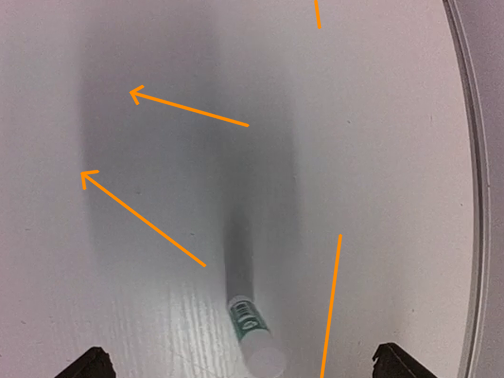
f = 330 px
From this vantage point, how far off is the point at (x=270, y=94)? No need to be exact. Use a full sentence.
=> In camera coordinates, the point at (x=270, y=94) has a depth of 22 centimetres.
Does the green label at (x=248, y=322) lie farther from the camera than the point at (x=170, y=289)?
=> No
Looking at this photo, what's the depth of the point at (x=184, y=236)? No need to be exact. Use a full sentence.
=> The depth of the point at (x=184, y=236) is 21 centimetres.
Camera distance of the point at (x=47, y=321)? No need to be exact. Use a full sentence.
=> Along the camera's viewing axis, the point at (x=47, y=321) is 19 centimetres out.
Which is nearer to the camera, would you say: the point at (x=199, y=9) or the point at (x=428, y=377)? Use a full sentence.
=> Measured from the camera, the closer of the point at (x=199, y=9) and the point at (x=428, y=377) is the point at (x=428, y=377).
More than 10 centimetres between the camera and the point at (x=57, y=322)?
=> Yes
